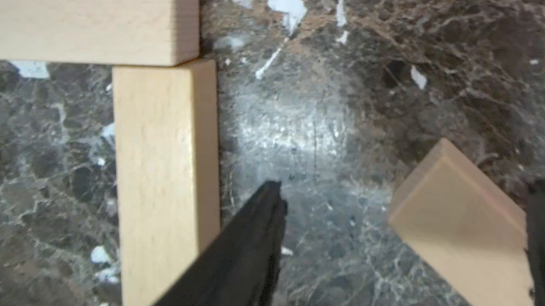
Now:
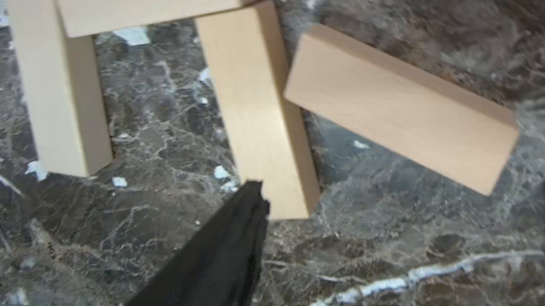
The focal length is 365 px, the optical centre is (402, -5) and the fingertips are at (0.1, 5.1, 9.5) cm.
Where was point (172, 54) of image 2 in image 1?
[74, 98]
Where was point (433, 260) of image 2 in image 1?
out of view
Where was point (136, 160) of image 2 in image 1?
out of view
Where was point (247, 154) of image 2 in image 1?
[139, 239]
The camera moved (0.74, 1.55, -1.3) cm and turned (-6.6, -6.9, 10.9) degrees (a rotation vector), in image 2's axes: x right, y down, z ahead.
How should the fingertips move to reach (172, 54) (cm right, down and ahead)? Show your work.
In image 1: (74, 98)
Lens distortion: small
With the camera's turn undone = (74, 98) rotated by (6.6, 6.9, -10.9) degrees = (172, 96)
Parallax in y = 96 − 54 = 42 px
Pixels from centre = 96 − (-5) = 101 px
Depth = (focal length × move down − pixels from centre × move ahead) ÷ parallax = (365 × 1.55 − 101 × (-1.3)) ÷ 42 = (565.75 − (-131.3)) ÷ 42 = 697.05 ÷ 42 = 16.6 cm
Right of the camera ≈ -10.5 cm
Down from the camera ≈ 2.5 cm
Offset = (right, down, depth) − fingertips = (-10.5, 2.5, 16.6) − (0.1, 5.1, 9.5) = (-10.6, -2.6, 7.1) cm
Between the fingers? no
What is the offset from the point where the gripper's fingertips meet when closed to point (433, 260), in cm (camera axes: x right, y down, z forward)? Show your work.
In image 1: out of view, so can't triangulate
Depth ≈ 16.8 cm
Right of the camera ≈ 1.4 cm
Down from the camera ≈ 11.4 cm
Offset = (right, down, depth) − fingertips = (1.4, 11.4, 16.8) − (0.1, 5.1, 9.5) = (1.3, 6.3, 7.3) cm
Between the fingers? no
